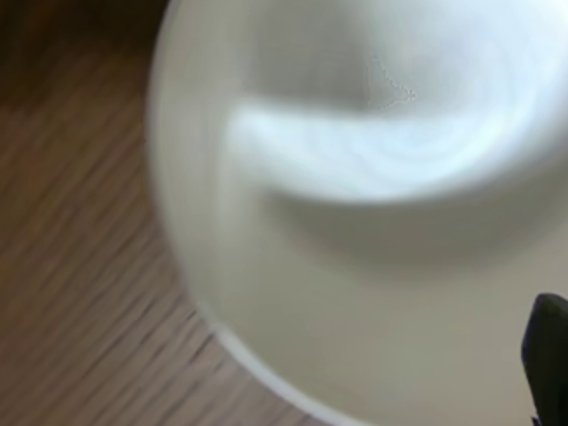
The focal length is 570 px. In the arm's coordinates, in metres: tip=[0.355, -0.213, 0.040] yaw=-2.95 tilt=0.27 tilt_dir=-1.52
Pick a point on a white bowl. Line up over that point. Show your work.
White bowl: pixel (482, 70)
Spot straight below the gripper: (244, 315)
Error right in the picture ~ 0.058 m
Error up in the picture ~ 0.043 m
Picture right, in the arm's axes = (cos(yaw), sin(yaw)) = (cos(-2.95), sin(-2.95)) = (-0.982, -0.190)
Picture up, in the arm's axes = (-sin(yaw), cos(yaw)) = (0.190, -0.982)
Move = error right * picture right + error up * picture up = 0.058 * (-0.982, -0.190) + 0.043 * (0.190, -0.982) = (-0.049, -0.053) m
New position = tip + move = (0.355, -0.213) + (-0.049, -0.053) = (0.306, -0.266) m
Distance to move = sqrt((-0.049)**2 + (-0.053)**2) = 0.072 m
Lined up before the move (within 0.02 m)? 0.072 >= 0.02, so no
